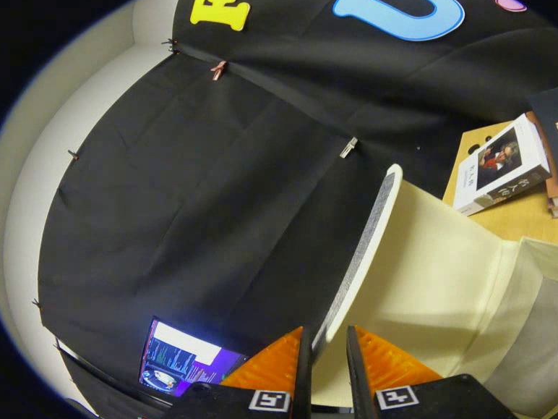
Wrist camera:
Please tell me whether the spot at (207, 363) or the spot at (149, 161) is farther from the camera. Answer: That would be the spot at (149, 161).
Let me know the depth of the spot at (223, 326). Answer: It's roughly 85.1 cm from the lens.
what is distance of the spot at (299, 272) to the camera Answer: Maybe 90.5 cm.
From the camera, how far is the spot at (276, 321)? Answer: I'd estimate 85.9 cm.
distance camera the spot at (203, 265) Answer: Around 89.3 cm.
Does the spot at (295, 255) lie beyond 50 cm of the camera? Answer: Yes.
